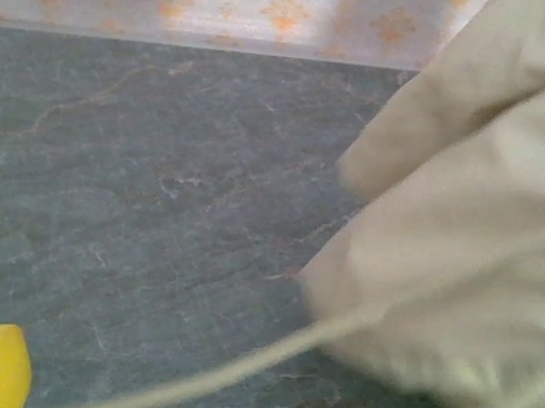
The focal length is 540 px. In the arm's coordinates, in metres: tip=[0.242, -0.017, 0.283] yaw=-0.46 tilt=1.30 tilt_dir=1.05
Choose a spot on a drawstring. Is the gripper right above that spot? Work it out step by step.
Drawstring: at (194, 382)
Spot straight below the gripper: below the image
Error right in the image ≈ -0.009 m
Error up in the image ≈ 0.110 m
Image right, in the arm's axes = (cos(yaw), sin(yaw)) = (cos(-0.46), sin(-0.46)) = (0.896, -0.444)
Image up, in the arm's axes = (-sin(yaw), cos(yaw)) = (0.444, 0.896)
Move = error right · image right + error up · image up = -0.009 · (0.896, -0.444) + 0.110 · (0.444, 0.896) = (0.041, 0.103) m
Target = tip + move = (0.242, -0.017) + (0.041, 0.103) = (0.283, 0.086) m
Length of the move = √(0.041² + 0.103²) = 0.111 m
Lined up (within 0.02 m)? 0.111 ≥ 0.02, so no
